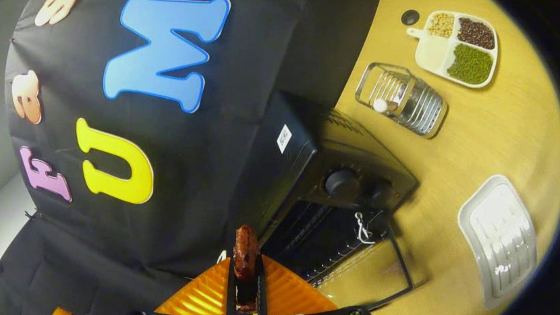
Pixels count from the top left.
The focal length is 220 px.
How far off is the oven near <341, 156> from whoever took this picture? Measured from the camera, the oven near <341, 156> is 21.3 cm away.
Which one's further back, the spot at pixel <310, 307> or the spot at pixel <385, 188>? Of the pair the spot at pixel <310, 307> and the spot at pixel <385, 188>, the one farther out is the spot at pixel <385, 188>.
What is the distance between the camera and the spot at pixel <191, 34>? The z-distance from the camera to the spot at pixel <191, 34> is 40.2 cm.
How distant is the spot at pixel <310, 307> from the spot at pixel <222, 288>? The spot at pixel <310, 307> lies at a distance from the spot at pixel <222, 288> of about 4.4 cm.
